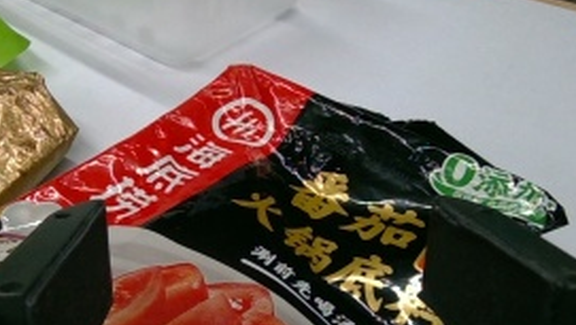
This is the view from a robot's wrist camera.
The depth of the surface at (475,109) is 0.271 m.
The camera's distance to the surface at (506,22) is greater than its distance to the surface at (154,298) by 0.249 m.
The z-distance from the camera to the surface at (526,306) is 0.069 m.
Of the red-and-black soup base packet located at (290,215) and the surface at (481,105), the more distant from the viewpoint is the surface at (481,105).
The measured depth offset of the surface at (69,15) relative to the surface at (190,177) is 0.136 m.
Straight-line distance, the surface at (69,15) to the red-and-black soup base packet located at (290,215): 0.236 m.
